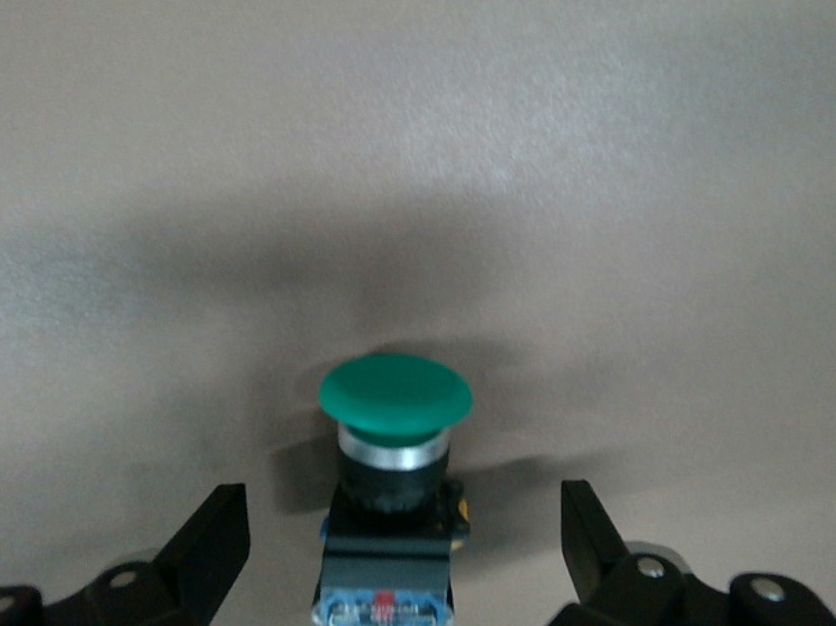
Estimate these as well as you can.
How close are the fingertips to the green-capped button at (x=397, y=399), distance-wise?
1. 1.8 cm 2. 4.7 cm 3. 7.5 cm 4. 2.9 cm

2

